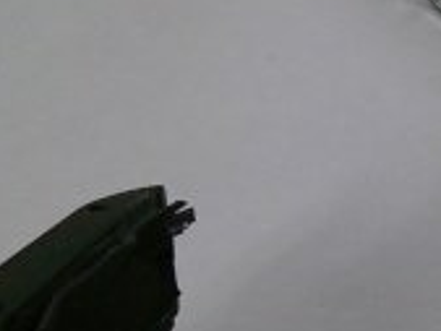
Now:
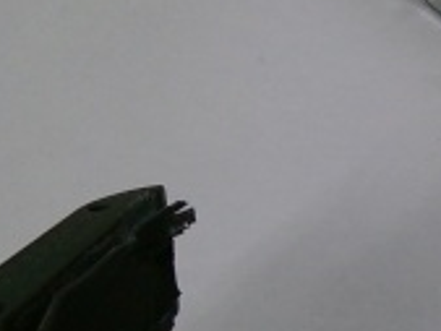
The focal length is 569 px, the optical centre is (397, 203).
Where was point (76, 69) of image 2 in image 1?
[88, 62]
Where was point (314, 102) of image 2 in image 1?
[321, 101]
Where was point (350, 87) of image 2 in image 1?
[358, 86]
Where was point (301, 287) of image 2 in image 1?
[306, 280]
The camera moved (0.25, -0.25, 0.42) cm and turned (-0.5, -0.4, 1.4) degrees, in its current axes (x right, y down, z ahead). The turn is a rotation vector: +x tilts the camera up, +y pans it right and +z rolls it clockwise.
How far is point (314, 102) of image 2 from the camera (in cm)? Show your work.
Same point in image 1: (321, 101)
Lens distortion: small
Corrected for the turn = (321, 101) rotated by (0.5, 0.4, -1.4) degrees = (322, 98)
Disparity in x = 322 - 314 = 8 px, too small to triangulate
Estimated depth ≈ 20.3 cm
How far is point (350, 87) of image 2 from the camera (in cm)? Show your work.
Same point in image 1: (358, 86)
Lens distortion: small
Corrected for the turn = (358, 86) rotated by (0.5, 0.4, -1.4) degrees = (359, 82)
Disparity in x = 359 - 350 = 9 px, too small to triangulate
Estimated depth ≈ 20.4 cm
